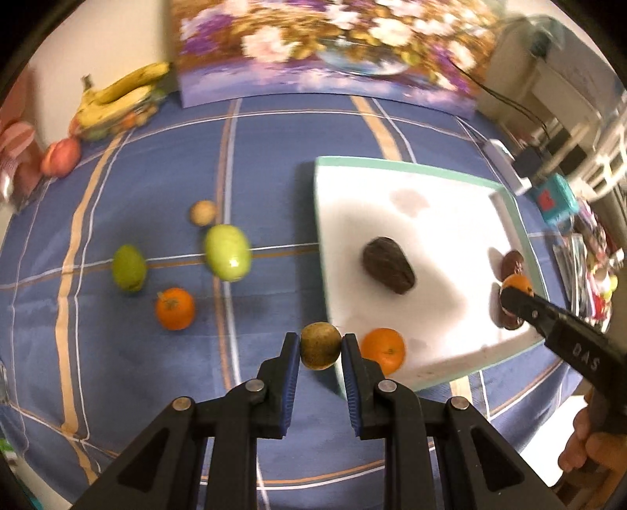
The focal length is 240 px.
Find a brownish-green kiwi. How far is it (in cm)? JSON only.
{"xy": [320, 345], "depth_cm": 11.7}
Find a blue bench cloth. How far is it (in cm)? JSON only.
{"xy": [274, 137], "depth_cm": 27.1}
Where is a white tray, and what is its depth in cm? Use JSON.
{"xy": [412, 172], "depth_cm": 25.6}
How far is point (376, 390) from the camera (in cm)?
7.3
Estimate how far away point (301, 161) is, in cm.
26.0
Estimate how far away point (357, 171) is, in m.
0.250
